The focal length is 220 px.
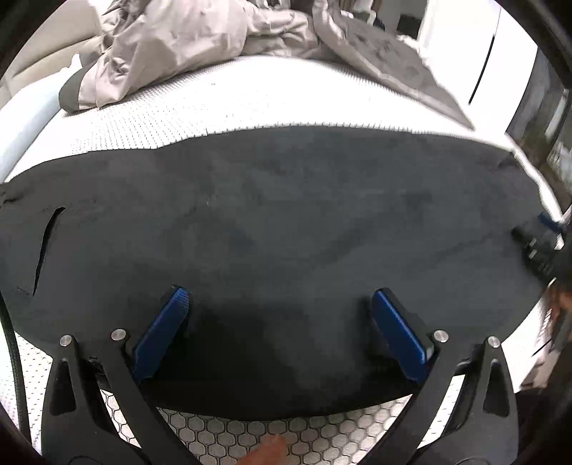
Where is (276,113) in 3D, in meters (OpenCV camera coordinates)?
(-0.005, -0.174, 0.305)

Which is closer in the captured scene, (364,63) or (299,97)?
(299,97)

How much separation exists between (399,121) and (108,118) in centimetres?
57.1

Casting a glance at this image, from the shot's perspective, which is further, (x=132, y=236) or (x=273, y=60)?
(x=273, y=60)

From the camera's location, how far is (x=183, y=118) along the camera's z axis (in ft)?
0.919

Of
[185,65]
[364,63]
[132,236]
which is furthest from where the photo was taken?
[364,63]

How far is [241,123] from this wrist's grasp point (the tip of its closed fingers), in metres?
0.238

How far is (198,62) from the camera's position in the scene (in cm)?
37.3

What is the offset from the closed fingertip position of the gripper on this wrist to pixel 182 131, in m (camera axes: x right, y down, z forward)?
(-0.134, -0.165, 0.129)

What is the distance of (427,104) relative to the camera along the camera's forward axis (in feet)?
1.415

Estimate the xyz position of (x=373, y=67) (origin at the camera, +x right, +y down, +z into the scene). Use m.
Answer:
(0.257, -0.435, 0.443)

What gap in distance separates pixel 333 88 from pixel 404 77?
0.288 meters

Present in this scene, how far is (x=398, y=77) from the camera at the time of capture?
1.465 feet

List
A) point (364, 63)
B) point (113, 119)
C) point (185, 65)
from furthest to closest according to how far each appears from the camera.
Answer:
point (364, 63) > point (185, 65) > point (113, 119)

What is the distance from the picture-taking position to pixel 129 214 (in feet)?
0.502

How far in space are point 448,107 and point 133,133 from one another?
2.498ft

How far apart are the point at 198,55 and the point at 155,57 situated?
0.109 metres

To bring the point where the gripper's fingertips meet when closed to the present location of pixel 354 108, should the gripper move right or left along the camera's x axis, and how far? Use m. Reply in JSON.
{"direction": "right", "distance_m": 0.141}

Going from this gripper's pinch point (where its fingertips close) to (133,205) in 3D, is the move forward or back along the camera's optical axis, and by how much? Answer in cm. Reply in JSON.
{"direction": "forward", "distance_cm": 2.8}

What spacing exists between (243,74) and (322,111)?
9.27 inches

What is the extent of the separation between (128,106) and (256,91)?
261 millimetres

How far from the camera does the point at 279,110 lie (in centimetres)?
31.2

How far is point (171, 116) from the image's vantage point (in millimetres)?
282

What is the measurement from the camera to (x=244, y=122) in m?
0.281

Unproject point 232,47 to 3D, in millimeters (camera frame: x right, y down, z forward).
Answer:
(-121, -457, 410)

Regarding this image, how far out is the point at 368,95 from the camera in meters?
0.416
